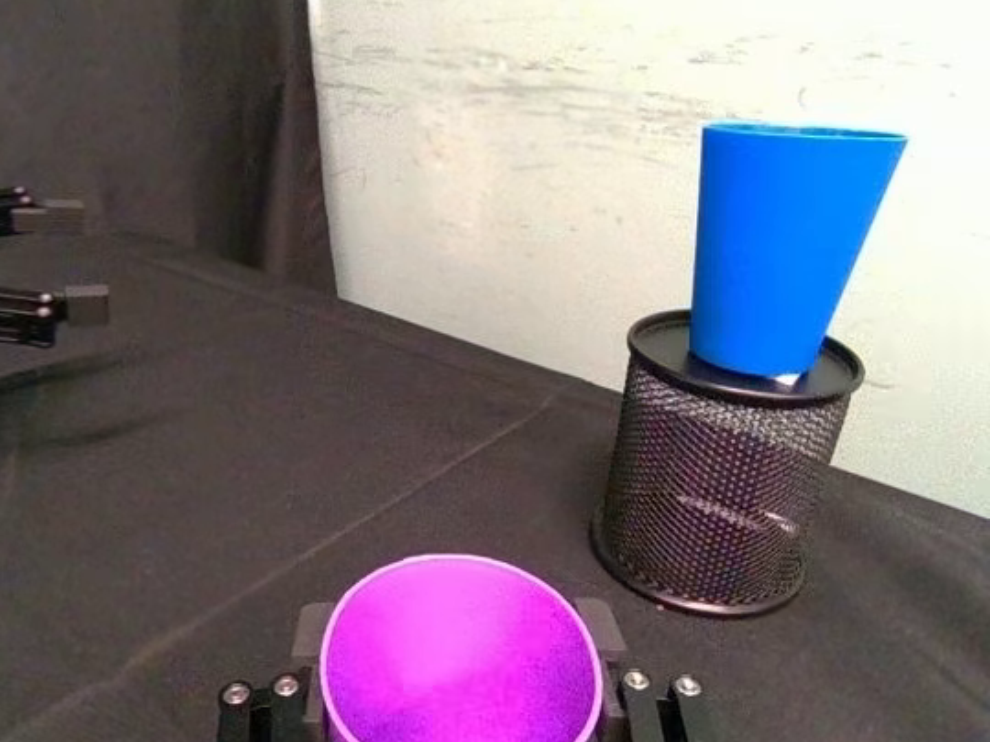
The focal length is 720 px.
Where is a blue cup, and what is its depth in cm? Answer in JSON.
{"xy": [792, 195], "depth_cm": 22.5}
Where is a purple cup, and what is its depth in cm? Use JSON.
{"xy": [462, 671], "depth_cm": 16.8}
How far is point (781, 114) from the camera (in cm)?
58.7
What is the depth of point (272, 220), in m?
0.95
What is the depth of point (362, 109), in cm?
92.5
